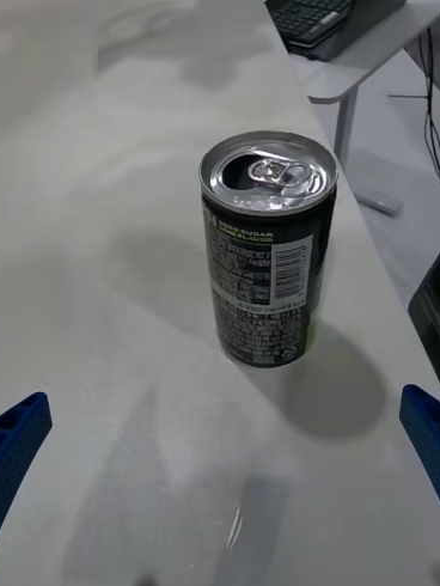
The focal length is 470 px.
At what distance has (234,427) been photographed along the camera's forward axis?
8.61 inches

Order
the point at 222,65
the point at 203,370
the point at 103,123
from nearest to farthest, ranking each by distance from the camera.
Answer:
the point at 203,370, the point at 103,123, the point at 222,65

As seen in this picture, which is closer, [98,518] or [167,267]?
[98,518]

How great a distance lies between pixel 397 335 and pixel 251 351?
79 mm

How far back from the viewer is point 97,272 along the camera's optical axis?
288 mm

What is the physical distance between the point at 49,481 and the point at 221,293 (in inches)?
4.36

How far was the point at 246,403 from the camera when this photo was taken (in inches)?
8.89

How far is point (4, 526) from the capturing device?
0.198m

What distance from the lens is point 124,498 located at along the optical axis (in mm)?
202

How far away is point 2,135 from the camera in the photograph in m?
0.399

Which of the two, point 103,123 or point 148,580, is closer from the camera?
point 148,580

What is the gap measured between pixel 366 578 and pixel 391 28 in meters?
1.008

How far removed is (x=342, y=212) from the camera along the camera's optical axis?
31.0 cm

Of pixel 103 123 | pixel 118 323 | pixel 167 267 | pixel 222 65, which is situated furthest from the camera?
pixel 222 65

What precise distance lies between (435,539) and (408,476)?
0.96 inches

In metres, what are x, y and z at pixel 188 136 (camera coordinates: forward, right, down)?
(0.382, -0.026, -0.129)

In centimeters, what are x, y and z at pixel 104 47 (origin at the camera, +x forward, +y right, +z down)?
(50.8, -12.8, -27.3)

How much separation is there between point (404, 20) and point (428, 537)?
103.2 centimetres

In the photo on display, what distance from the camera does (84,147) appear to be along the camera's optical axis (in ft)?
1.246

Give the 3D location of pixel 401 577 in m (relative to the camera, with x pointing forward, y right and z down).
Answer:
(0.176, 0.067, 0.105)

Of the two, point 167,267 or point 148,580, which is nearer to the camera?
point 148,580

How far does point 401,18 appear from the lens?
93.4cm

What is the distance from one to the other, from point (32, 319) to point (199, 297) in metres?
0.095
